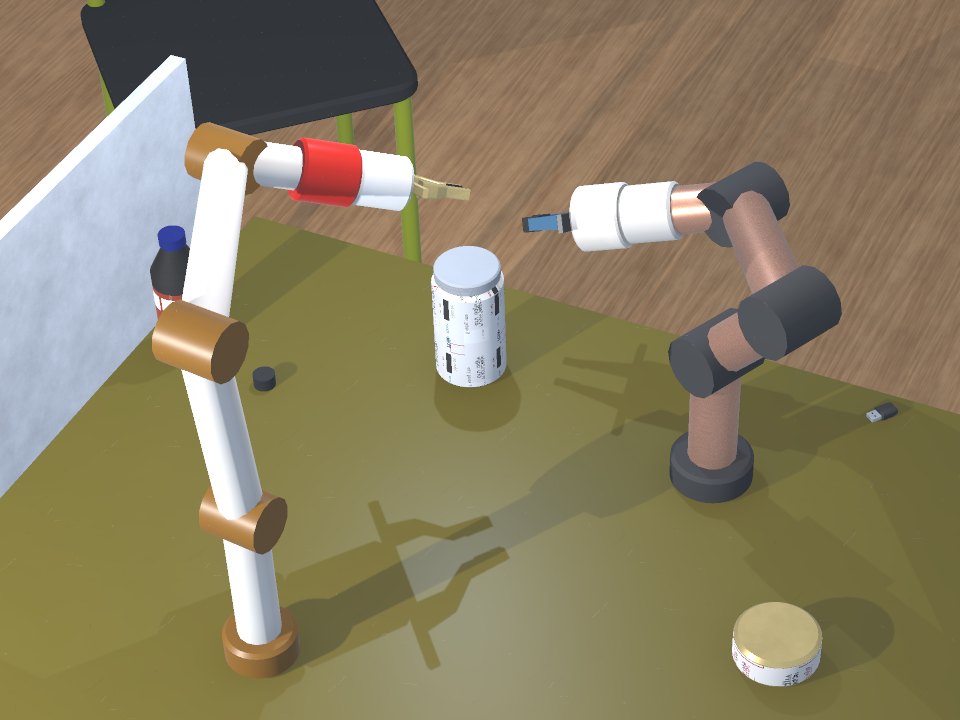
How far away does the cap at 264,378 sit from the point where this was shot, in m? 2.48
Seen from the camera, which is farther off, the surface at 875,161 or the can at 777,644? surface at 875,161
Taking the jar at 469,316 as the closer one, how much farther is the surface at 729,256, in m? 1.30
